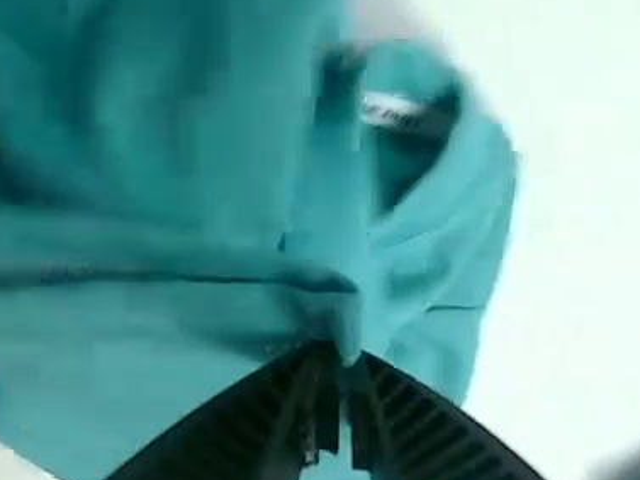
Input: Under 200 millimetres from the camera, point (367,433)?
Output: Yes
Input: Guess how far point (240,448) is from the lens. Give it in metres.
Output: Approximately 0.106 metres
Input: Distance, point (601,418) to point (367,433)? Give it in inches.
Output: Approximately 5.1 inches
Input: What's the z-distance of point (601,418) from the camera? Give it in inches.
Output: Approximately 8.7 inches
